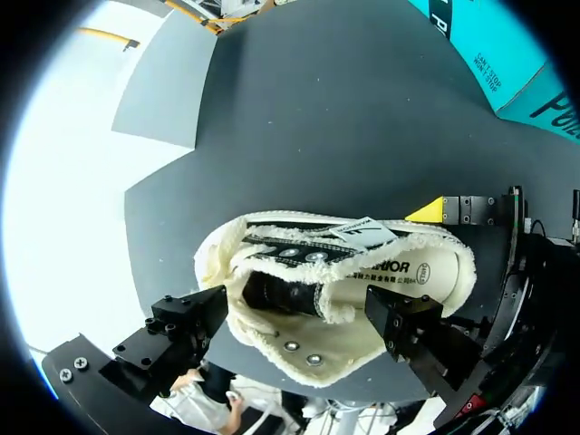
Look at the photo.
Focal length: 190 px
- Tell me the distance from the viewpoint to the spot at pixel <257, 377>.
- 23.2 cm.
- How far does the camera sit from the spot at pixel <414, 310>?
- 6.2 cm.
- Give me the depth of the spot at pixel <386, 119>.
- 14.9 cm.
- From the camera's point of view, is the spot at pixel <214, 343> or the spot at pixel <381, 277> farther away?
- The spot at pixel <214, 343>.
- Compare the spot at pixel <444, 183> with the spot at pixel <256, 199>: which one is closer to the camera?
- The spot at pixel <444, 183>.
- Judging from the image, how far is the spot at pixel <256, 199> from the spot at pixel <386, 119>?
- 16.0 cm.
